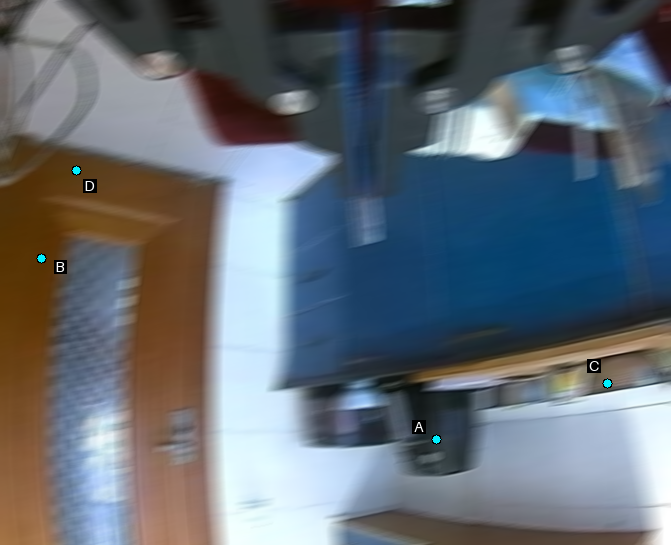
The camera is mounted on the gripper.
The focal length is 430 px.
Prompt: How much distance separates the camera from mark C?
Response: 72.4 centimeters.

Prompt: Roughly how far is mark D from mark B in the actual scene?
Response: 34.7 centimeters.

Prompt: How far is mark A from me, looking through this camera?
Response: 116.3 centimeters.

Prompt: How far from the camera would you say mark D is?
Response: 133.3 centimeters.

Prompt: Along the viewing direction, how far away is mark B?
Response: 119.8 centimeters.

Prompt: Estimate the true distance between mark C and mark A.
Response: 57.2 centimeters.

